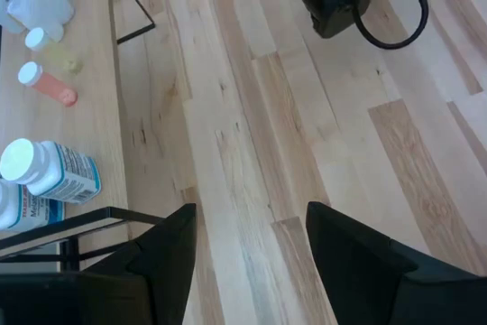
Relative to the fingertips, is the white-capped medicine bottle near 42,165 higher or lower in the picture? higher
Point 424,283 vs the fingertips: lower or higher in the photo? lower
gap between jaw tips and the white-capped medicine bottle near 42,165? about 228mm
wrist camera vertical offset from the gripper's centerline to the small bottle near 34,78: 37mm up
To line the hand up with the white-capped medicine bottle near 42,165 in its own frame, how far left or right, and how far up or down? 172mm to the left, 33mm down
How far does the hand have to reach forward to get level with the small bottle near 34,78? about 233mm
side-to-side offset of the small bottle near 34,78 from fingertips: 219mm to the left
